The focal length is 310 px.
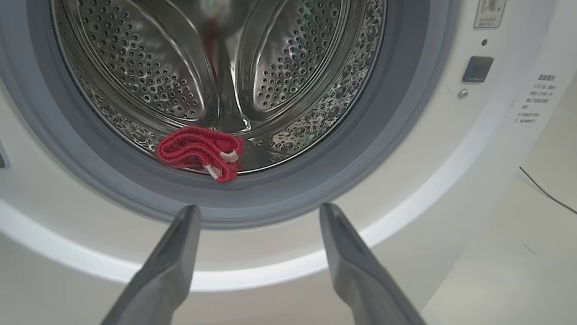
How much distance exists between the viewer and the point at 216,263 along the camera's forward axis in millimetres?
308

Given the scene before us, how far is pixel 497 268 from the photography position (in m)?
0.68

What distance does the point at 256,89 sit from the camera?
0.53 m

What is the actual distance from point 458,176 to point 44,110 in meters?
0.34

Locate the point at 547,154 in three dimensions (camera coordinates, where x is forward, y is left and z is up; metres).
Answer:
(1.149, -0.914, 0.030)

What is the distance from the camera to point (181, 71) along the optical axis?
1.696 feet

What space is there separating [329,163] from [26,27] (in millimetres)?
246

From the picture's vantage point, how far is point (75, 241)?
0.25 m

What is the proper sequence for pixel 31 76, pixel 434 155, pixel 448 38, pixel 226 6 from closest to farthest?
pixel 31 76 < pixel 448 38 < pixel 434 155 < pixel 226 6

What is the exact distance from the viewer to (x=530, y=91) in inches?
10.11

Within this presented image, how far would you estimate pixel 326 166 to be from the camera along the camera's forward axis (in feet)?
0.96

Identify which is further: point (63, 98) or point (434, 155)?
point (434, 155)

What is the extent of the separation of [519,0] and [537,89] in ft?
0.24

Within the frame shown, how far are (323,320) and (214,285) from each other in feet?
0.56

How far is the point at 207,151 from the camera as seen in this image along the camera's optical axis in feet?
1.02

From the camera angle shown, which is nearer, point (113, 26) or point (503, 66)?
point (503, 66)

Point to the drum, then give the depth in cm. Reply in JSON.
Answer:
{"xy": [136, 66], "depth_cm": 49.3}

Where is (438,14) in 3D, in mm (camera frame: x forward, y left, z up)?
(214, -101, 100)
